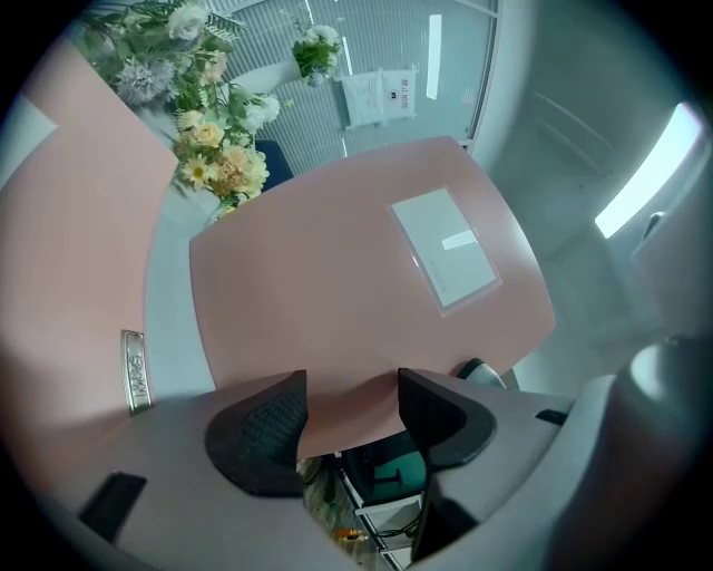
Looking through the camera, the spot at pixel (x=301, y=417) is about 8.0 centimeters away.
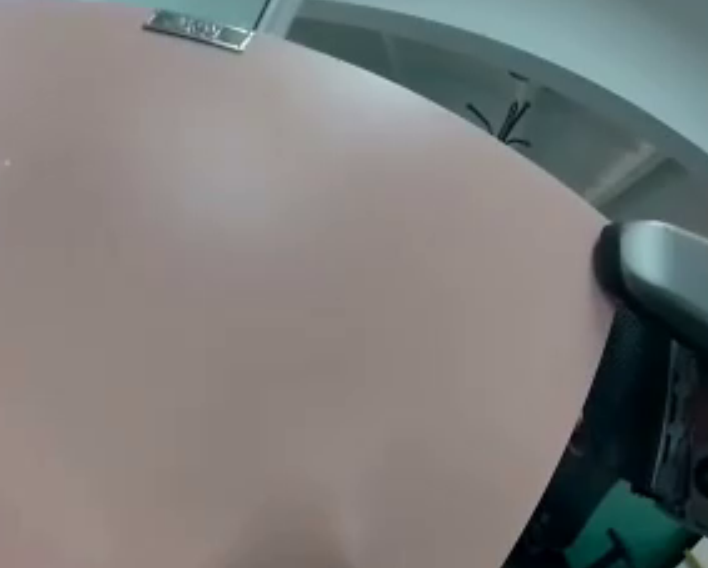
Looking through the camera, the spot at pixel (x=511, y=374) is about 11.3 centimeters away.
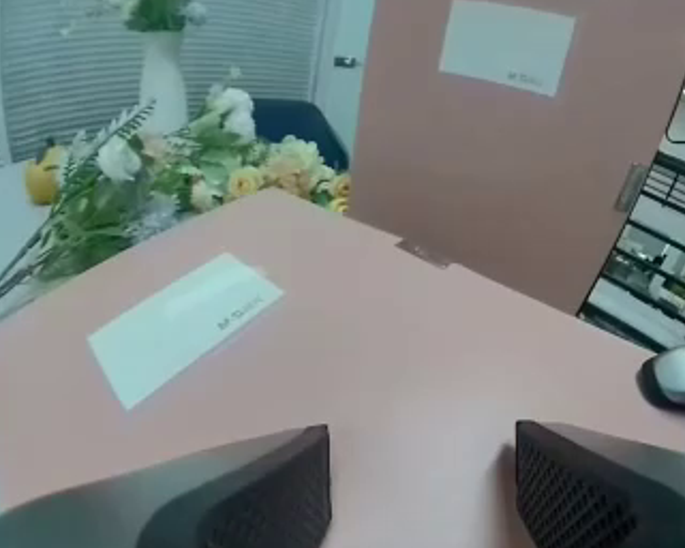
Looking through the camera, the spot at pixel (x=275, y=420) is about 10.7 centimeters away.
